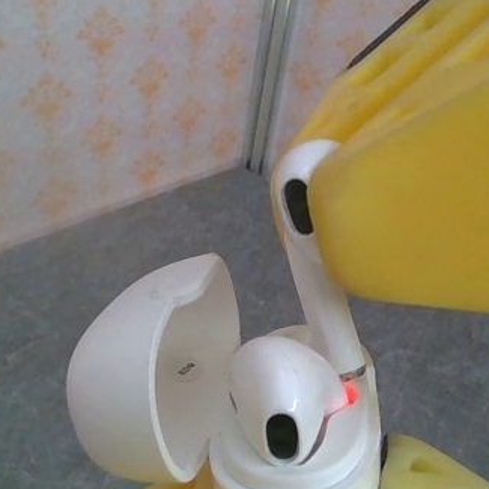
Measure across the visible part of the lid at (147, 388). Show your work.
Real size ≈ 3.2 cm
Opposite edges: (132, 479), (169, 266)
Apparent size = √((169 − 132)² + (479 − 266)²) = 216 px
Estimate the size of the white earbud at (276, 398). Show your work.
Real size ≈ 1.4 cm
Opposite edges: (247, 440), (312, 349)
Apparent size = √((312 − 247)² + (440 − 349)²) = 112 px
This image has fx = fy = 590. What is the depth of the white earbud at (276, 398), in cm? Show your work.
Distance = focal length × real size / apparent size = 590 × 1.4 / 112 = 7.4 cm
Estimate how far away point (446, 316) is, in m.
0.72
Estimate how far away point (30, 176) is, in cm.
66.7
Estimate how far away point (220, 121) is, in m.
0.87
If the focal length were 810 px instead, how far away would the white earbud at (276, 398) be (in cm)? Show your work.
Distance = focal length × real size / apparent size = 810 × 1.4 / 112 = 10.1 cm
